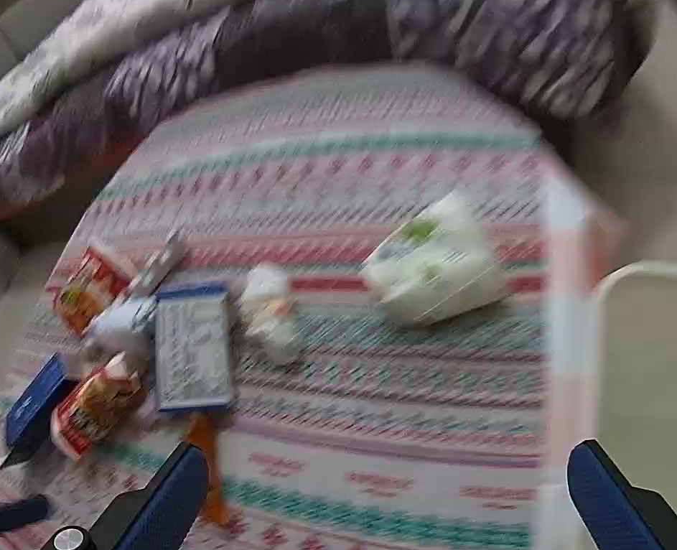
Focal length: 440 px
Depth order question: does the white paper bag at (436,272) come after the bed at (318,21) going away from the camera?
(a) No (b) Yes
a
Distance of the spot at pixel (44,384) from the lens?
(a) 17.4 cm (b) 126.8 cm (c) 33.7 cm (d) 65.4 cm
c
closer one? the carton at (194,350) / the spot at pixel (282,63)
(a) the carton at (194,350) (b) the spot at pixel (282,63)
a
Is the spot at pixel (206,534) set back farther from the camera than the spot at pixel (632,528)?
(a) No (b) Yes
b
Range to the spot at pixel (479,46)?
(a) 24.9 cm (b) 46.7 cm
b
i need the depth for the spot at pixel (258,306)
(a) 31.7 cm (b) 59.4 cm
a
